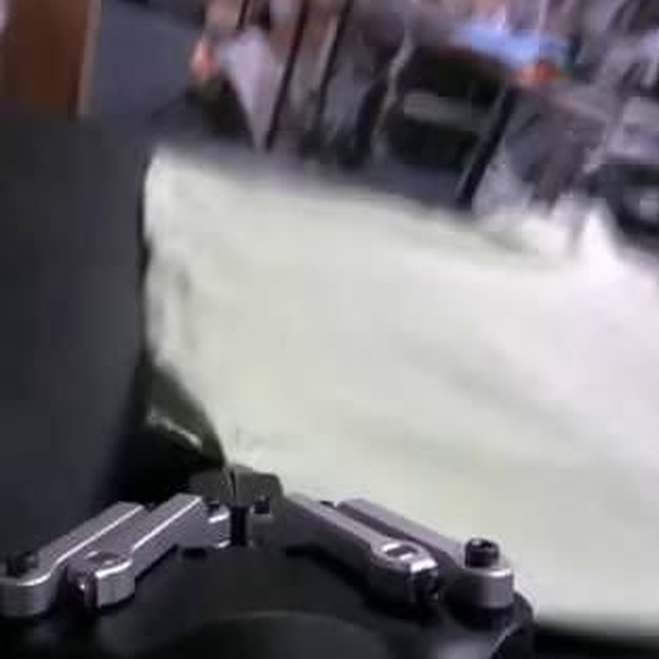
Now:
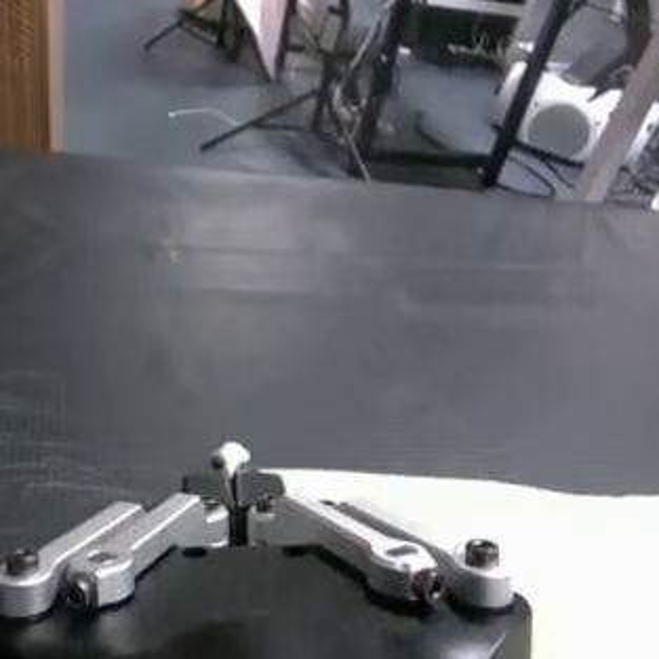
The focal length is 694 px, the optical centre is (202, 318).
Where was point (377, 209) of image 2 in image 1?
[272, 175]
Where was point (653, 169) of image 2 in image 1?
hidden
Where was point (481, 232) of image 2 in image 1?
[331, 194]
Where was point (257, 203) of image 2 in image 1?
[202, 161]
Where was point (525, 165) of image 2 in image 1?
hidden
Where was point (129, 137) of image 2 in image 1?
hidden
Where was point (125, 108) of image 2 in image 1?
hidden
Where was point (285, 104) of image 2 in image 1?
hidden
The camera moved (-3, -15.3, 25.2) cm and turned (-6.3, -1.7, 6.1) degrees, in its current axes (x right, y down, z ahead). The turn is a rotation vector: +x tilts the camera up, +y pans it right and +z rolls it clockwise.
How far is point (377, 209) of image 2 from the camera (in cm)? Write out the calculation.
In image 1: (272, 175)
Lens distortion: small
With the camera's turn undone = (272, 175) rotated by (6.3, 1.7, -6.1) degrees = (275, 85)
Parallax in y = 85 - 209 = -124 px
Pixels from centre = 85 - 318 = -233 px
Depth = (focal length * move down - pixels from centre * move ahead) / parallax = (694 * (-15.3) - (-233) * 25.2) / (-124) = (-10618.2 - (-5871.6)) / (-124) = -4746.6 / (-124) = 38.3 cm
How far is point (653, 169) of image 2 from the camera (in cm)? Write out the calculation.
In image 1: hidden, so can't triangulate
Depth: about 272.8 cm
